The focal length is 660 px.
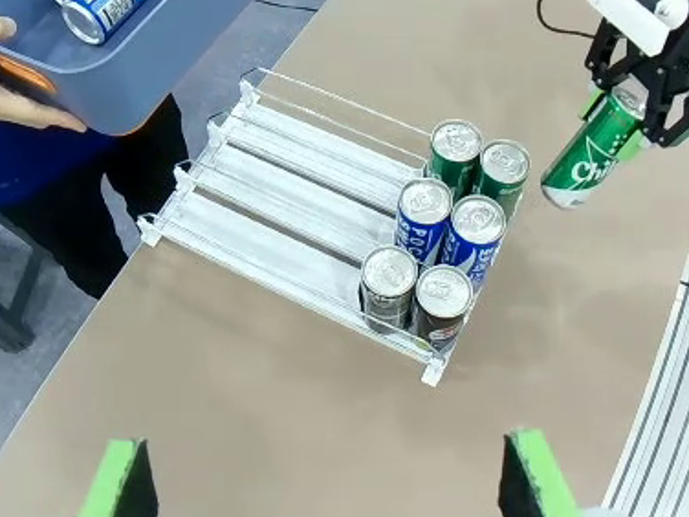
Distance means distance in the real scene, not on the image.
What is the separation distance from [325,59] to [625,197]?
43.6 cm

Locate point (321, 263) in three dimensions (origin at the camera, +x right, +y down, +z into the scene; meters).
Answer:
(-0.026, 0.005, 0.739)

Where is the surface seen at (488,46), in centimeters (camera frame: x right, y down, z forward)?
(20.2, -29.5, 87.7)

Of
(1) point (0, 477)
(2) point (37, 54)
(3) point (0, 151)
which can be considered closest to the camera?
(2) point (37, 54)

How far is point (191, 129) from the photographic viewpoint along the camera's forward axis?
193.5 cm

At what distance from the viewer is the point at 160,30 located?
50.0 centimetres

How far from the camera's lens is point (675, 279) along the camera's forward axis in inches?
28.73

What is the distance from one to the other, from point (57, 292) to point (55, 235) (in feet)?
2.611

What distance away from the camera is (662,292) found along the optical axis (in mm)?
724

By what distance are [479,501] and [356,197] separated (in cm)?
37.1

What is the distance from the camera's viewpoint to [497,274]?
0.738 metres

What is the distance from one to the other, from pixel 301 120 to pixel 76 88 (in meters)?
0.380

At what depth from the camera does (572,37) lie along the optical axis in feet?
2.912

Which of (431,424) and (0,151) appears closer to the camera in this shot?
(431,424)

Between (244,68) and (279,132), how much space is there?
4.358ft

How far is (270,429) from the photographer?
2.191 ft

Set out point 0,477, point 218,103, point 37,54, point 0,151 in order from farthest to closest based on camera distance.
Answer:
point 218,103 > point 0,151 > point 0,477 > point 37,54

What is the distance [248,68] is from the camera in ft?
6.690

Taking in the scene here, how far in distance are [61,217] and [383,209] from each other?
504 mm

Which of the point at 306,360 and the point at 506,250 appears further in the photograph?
the point at 506,250

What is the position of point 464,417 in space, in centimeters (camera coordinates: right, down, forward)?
(12.6, 16.6, 67.2)

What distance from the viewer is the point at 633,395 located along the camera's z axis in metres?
0.675

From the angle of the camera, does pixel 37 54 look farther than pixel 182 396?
No
